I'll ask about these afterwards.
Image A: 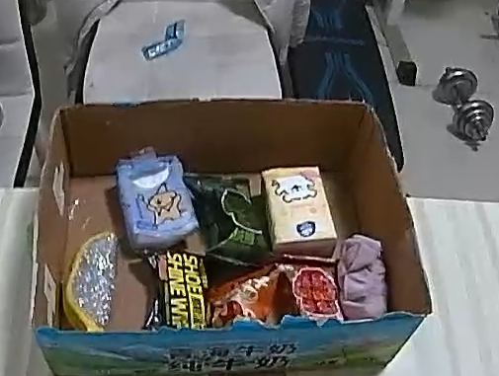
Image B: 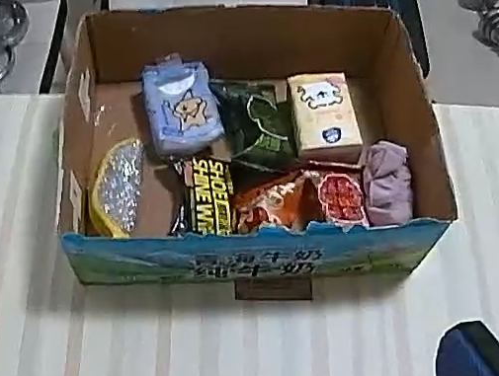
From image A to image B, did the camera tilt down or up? down
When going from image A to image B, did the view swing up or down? down
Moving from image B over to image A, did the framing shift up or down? up
